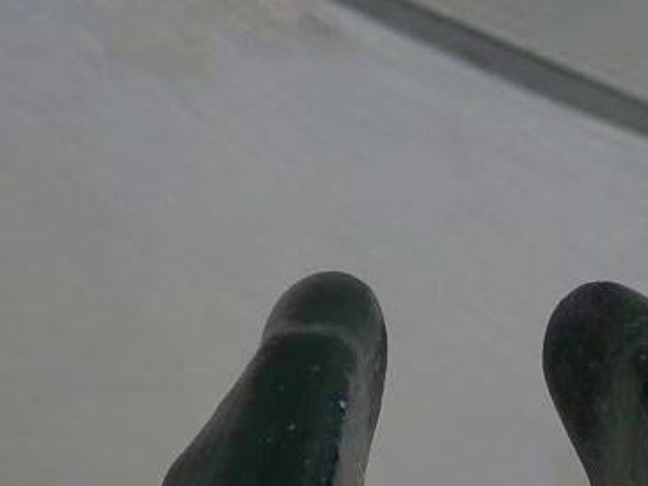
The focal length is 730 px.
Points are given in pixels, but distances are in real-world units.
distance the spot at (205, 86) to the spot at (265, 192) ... 4 centimetres
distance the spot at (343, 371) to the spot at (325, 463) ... 1 centimetre
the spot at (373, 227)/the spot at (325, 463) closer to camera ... The spot at (325, 463)
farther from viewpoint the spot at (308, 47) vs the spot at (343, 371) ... The spot at (308, 47)
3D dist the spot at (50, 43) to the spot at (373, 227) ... 12 centimetres
